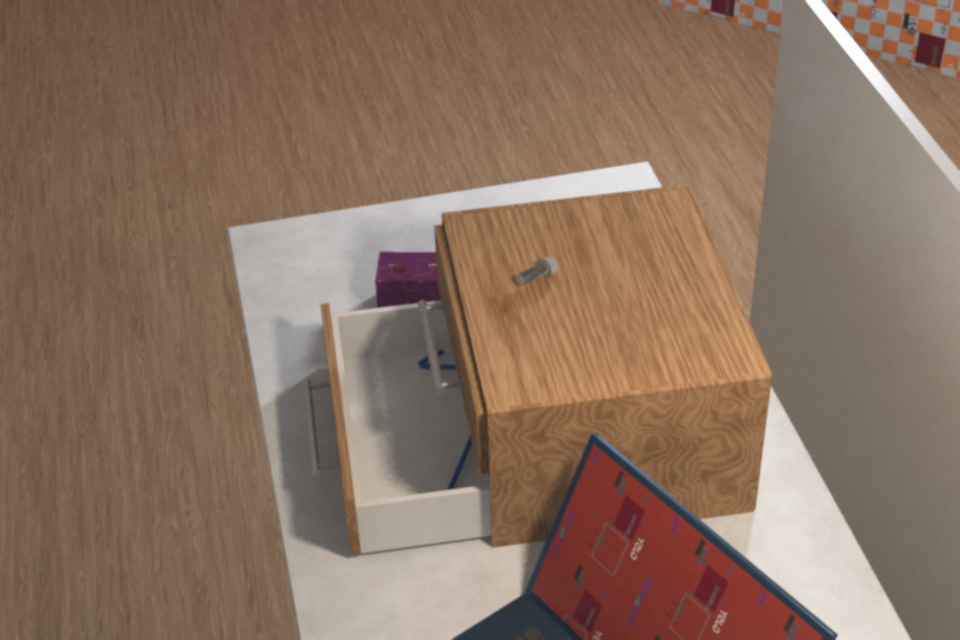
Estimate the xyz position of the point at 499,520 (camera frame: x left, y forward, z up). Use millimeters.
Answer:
(-23, 1833, -235)

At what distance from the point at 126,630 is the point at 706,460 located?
4.379ft

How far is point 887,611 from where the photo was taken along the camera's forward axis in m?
1.773

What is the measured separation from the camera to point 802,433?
258.4cm

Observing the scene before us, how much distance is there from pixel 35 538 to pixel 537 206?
1395 millimetres

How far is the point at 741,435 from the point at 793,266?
2.465 feet

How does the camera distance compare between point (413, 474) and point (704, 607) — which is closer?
point (704, 607)

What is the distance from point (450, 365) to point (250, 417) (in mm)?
1152

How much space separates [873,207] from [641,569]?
2.437 ft

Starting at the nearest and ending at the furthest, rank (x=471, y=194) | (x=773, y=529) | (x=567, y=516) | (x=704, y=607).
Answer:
1. (x=704, y=607)
2. (x=567, y=516)
3. (x=773, y=529)
4. (x=471, y=194)

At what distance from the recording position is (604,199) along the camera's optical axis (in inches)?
79.44

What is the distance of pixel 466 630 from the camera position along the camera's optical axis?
5.756ft

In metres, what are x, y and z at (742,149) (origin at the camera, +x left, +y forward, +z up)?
(-0.642, 3.823, 0.417)

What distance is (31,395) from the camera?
3219 mm

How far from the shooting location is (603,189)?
7.911 ft

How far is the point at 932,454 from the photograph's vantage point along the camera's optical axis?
2098mm

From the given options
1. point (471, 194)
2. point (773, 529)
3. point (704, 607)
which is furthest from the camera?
point (471, 194)

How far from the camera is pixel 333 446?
200.0 cm

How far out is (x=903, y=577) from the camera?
2267 mm

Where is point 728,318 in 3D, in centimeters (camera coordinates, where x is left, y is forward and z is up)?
(-29.1, 183.1, 0.2)

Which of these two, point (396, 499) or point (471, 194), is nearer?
point (396, 499)

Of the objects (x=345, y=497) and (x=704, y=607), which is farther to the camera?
(x=345, y=497)

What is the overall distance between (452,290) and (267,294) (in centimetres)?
43.4
